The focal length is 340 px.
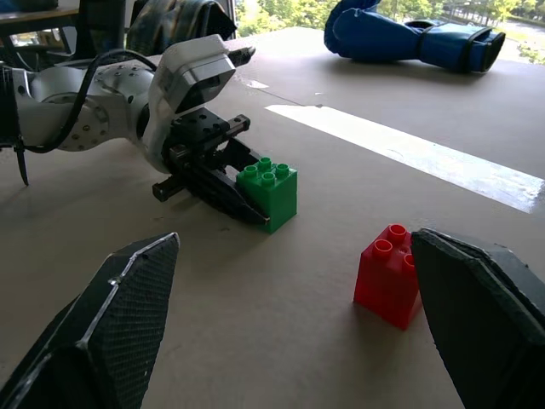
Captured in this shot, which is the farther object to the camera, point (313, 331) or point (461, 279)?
point (313, 331)

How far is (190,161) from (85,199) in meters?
0.108

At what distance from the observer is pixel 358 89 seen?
0.472 meters

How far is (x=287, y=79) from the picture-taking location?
0.530 metres

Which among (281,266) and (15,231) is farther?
(15,231)

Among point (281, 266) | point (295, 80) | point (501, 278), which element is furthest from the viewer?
point (295, 80)

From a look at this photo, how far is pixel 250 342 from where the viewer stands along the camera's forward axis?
0.568 ft

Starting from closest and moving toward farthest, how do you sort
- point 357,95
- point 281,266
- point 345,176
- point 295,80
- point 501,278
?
point 501,278
point 281,266
point 345,176
point 357,95
point 295,80

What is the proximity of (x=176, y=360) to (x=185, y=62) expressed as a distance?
17.8 cm

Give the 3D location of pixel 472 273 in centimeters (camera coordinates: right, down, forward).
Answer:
(4.3, 1.4, 7.0)

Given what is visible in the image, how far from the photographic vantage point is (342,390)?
15.1 centimetres

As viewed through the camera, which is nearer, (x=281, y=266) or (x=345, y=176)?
(x=281, y=266)

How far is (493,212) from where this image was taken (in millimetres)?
242

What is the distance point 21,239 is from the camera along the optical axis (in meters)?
0.248

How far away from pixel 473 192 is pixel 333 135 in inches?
5.71

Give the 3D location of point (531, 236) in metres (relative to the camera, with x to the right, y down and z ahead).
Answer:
(0.174, 0.020, 0.221)

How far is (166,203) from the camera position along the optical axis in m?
0.278

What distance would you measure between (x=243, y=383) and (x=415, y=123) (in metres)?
0.325

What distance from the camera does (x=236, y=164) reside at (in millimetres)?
278

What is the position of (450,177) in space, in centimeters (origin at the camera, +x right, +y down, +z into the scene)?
(15.4, -2.3, 28.2)

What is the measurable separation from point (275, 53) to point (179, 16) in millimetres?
490

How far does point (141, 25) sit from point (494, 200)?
115.0cm

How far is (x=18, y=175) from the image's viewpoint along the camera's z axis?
1.073 feet
